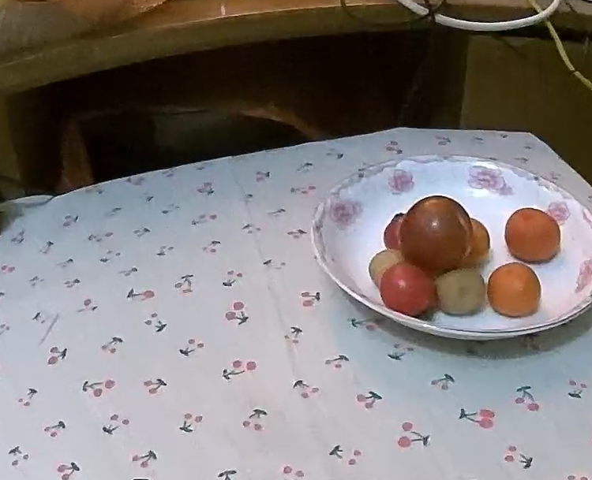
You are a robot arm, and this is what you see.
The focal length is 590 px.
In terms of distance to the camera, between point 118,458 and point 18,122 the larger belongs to point 18,122.
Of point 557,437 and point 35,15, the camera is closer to point 557,437.
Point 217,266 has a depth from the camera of 38.2 cm.
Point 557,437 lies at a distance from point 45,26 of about 42.6 cm.
